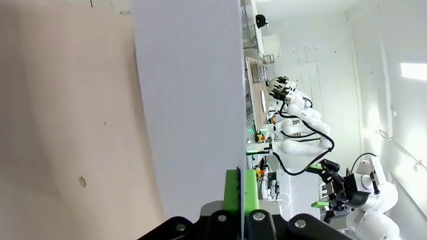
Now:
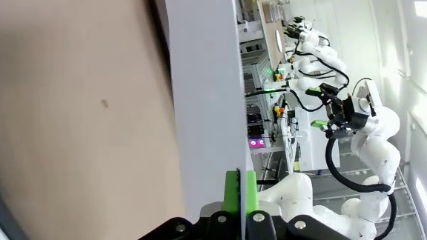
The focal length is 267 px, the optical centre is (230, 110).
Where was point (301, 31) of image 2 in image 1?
[287, 93]
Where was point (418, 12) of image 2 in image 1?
[404, 74]
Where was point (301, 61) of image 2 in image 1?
[283, 123]
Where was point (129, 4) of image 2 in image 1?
[118, 55]
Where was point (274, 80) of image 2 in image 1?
[256, 141]
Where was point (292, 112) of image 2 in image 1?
[273, 174]
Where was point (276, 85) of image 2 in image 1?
[258, 147]
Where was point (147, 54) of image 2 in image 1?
[134, 117]
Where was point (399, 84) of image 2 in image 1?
[381, 144]
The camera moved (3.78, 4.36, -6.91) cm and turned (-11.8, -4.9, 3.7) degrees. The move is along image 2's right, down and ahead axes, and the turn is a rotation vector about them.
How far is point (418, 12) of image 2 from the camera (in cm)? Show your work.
In image 1: (404, 74)
Lens distortion: too large to triangulate
Depth: about 249.0 cm
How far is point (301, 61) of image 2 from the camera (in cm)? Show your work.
In image 1: (283, 123)
Lens distortion: small
With the camera's turn undone = (283, 123) rotated by (11.8, 4.9, -3.7) degrees = (307, 63)
Parallax in x = 307 - 301 = 6 px, too small to triangulate
Depth: about 290.4 cm
